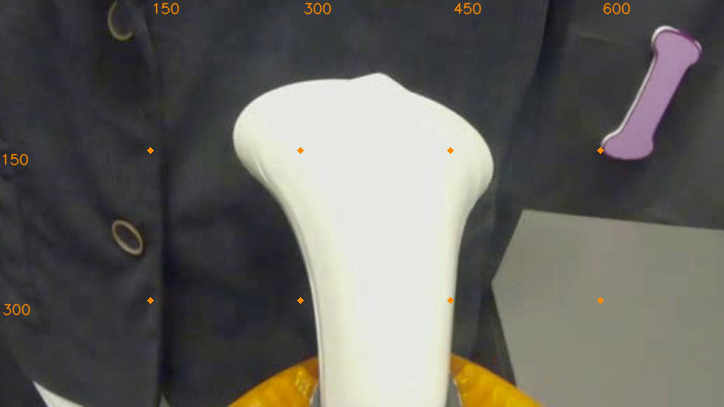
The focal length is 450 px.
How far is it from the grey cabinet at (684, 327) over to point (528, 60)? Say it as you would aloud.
twenty-six centimetres
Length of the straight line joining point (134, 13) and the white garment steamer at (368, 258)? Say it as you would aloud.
seventeen centimetres
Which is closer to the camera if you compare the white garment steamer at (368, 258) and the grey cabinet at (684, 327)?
the white garment steamer
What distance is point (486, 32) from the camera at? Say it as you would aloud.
nineteen centimetres
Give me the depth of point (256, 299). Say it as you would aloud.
twenty-three centimetres
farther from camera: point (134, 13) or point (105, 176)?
point (105, 176)
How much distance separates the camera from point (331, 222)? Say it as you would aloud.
twelve centimetres
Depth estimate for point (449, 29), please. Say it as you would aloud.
nineteen centimetres
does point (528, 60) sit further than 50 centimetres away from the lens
nope
